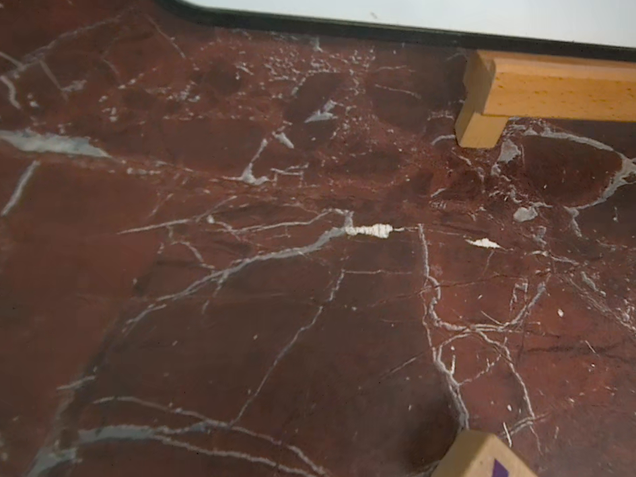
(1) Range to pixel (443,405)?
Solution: Measured from the camera, pixel (443,405) is 7.0 inches away.
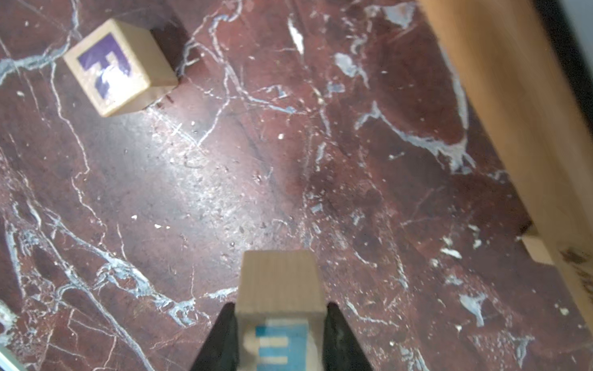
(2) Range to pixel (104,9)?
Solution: Measured from the camera, pixel (104,9) is 5.0 inches away.
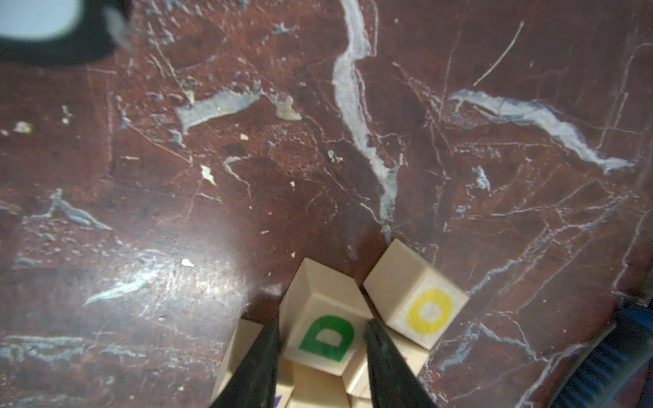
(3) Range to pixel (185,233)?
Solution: Measured from the camera, pixel (185,233) is 4.1 inches away.
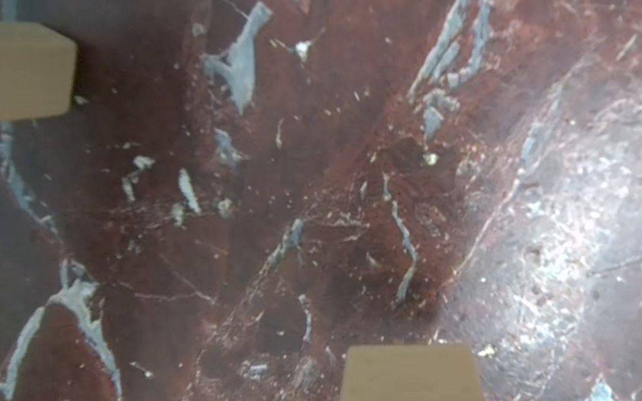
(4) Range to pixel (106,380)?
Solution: Measured from the camera, pixel (106,380) is 6.4 inches away.
